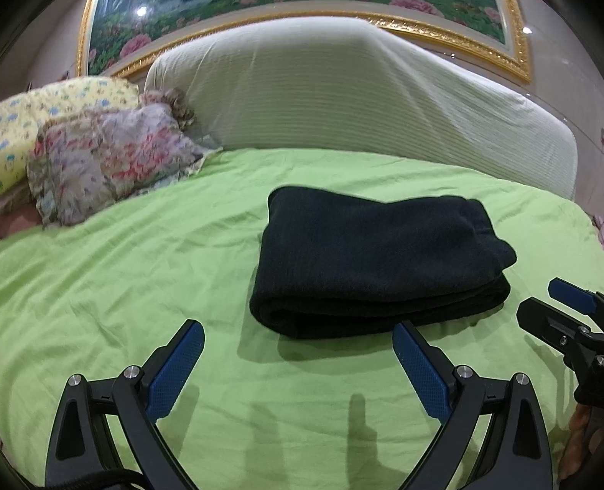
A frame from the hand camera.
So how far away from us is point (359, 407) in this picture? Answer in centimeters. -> 13 cm
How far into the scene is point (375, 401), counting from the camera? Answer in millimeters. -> 130 mm
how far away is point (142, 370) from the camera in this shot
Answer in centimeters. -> 6 cm
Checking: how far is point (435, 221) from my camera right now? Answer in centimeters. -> 20 cm
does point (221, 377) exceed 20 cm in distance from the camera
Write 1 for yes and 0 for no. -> 0
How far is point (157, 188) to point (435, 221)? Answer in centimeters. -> 53 cm
